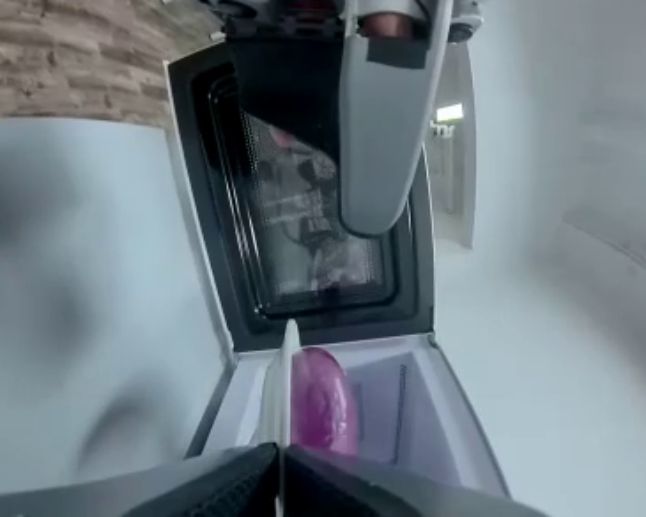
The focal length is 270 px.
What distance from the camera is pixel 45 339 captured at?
98mm

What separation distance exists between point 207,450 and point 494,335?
1892mm

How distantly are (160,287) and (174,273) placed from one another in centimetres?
2.7

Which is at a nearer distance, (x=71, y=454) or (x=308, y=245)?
(x=71, y=454)

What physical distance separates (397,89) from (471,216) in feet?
8.675

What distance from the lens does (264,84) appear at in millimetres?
128

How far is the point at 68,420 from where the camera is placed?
0.095 m

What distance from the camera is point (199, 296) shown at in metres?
0.270

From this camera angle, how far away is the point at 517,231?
7.651ft

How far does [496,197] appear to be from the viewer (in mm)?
2236

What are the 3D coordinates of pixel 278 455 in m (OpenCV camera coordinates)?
(-0.016, 0.078, 0.087)

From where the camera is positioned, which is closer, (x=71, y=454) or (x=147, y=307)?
(x=71, y=454)

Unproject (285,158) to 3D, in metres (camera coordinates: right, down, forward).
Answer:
(-0.037, -0.105, 0.277)

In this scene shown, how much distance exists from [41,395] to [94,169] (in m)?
0.159

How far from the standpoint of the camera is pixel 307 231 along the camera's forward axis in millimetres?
290

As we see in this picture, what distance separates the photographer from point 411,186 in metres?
0.260

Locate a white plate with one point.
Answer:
(287, 376)

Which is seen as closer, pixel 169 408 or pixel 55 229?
pixel 55 229
